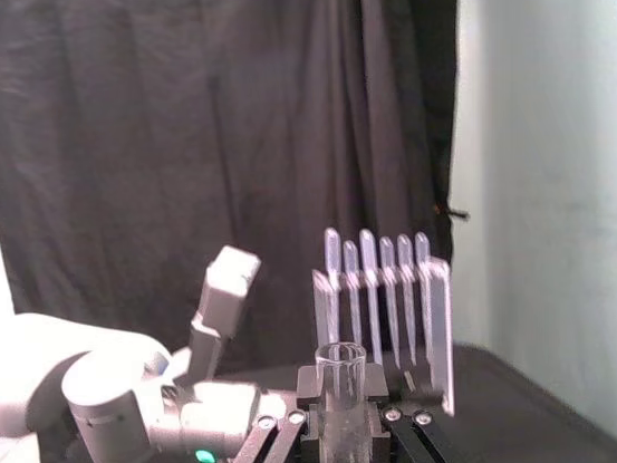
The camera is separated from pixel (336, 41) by 86.1 cm.
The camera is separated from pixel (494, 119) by 103.3 cm.
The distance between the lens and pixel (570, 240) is 85.0 cm.
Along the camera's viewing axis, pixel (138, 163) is 101.4 cm out.
